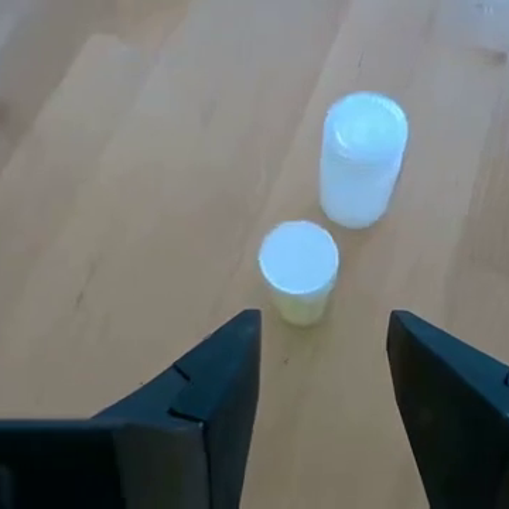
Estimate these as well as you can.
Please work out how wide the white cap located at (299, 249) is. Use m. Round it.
0.03
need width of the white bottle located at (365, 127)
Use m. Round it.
0.03
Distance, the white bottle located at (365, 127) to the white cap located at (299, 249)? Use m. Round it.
0.05
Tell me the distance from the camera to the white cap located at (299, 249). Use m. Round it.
0.15
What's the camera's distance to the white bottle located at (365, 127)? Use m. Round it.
0.17
